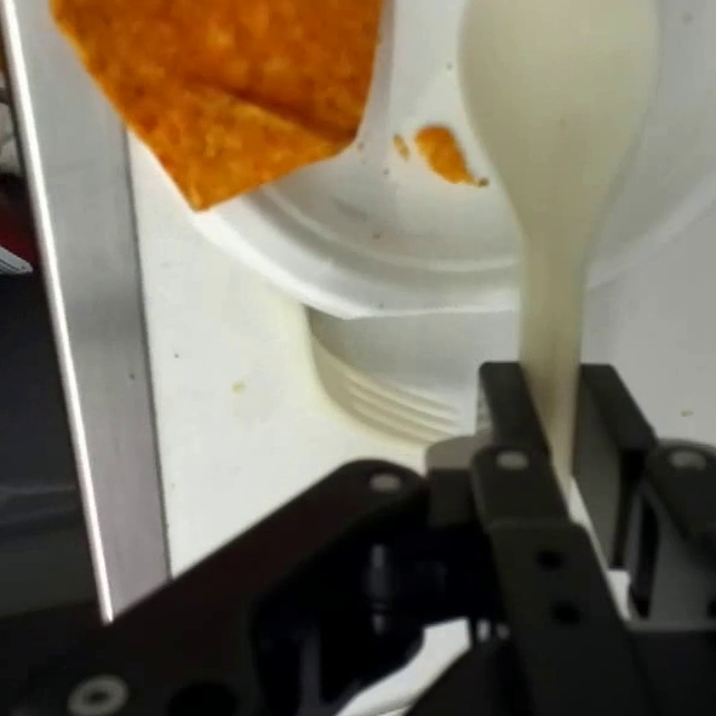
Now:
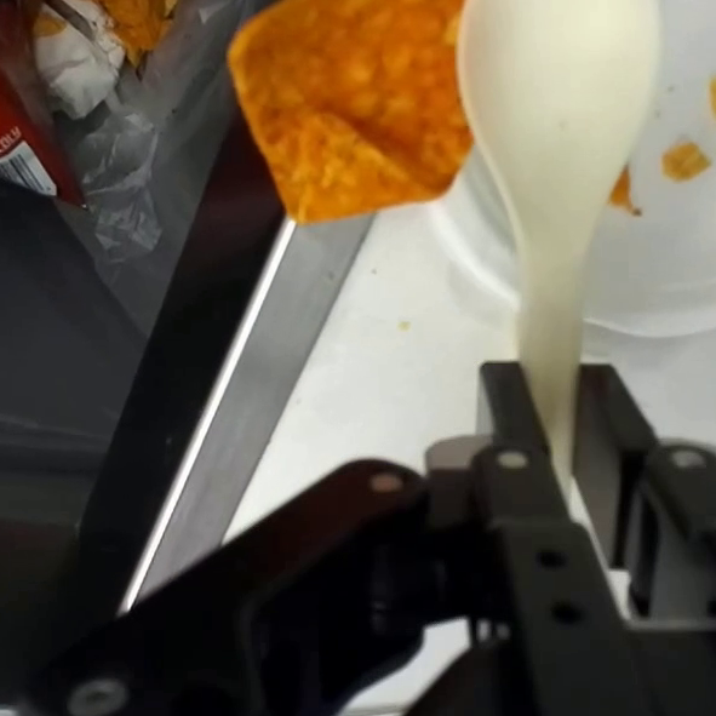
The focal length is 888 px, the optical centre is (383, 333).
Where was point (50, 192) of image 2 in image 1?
[26, 269]
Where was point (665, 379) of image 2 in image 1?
hidden
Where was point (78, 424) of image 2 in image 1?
hidden
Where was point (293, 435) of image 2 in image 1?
[184, 513]
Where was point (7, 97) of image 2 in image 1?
out of view
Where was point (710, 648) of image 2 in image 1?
on the gripper
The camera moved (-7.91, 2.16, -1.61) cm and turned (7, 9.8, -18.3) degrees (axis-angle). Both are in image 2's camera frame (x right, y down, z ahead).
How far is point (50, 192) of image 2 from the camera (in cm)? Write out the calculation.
Match in image 1: (26, 269)
Lens distortion: small
With the camera's turn undone = (26, 269) rotated by (-7, -9.8, 18.3) degrees = (-133, 233)
Disparity in x = -133 − 50 = -183 px
Pixels from centre = -133 − 383 = -516 px
Depth = (focal length × move right − pixels from centre × move ahead) ÷ disparity = (888 × (-7.91) − (-516) × (-1.61)) ÷ (-183) = (-7024.08 − 830.76) ÷ (-183) = -7854.84 ÷ (-183) = 42.9 cm
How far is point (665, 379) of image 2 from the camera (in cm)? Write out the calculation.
Match in image 1: hidden, so can't triangulate
Estimated depth ≈ 24.6 cm
